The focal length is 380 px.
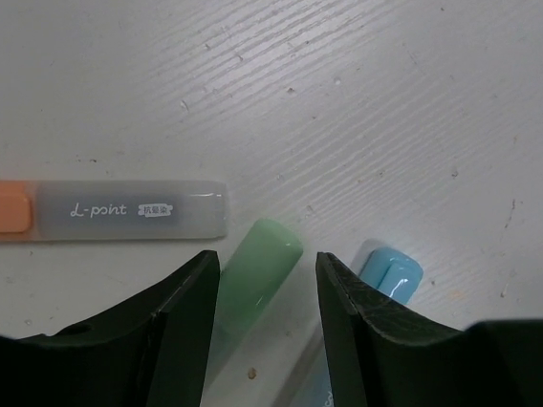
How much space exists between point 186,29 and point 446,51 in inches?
4.35

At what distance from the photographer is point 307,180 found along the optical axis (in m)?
0.16

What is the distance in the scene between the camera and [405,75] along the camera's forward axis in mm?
161

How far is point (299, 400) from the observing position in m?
0.17

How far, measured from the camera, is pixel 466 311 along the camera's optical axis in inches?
6.67

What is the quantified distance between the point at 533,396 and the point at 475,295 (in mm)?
161

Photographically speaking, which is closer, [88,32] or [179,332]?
[179,332]

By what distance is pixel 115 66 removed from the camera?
15.3 centimetres

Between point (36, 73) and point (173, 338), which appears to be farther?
point (36, 73)

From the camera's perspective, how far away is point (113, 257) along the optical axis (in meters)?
0.16

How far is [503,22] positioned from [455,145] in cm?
5.7

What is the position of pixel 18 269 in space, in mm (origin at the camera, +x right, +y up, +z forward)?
(-105, -28, 155)

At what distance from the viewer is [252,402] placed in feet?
0.54

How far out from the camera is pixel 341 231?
6.42 inches

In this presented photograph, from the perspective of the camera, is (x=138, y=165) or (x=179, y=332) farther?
(x=138, y=165)

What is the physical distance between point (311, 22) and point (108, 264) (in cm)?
13.2

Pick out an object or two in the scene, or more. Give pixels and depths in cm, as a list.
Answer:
- blue highlighter (389, 274): 15.3 cm
- orange highlighter (3, 213): 14.0 cm
- green highlighter (259, 270): 15.1 cm

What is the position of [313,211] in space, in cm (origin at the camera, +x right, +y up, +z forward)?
(1.8, -0.4, 16.2)
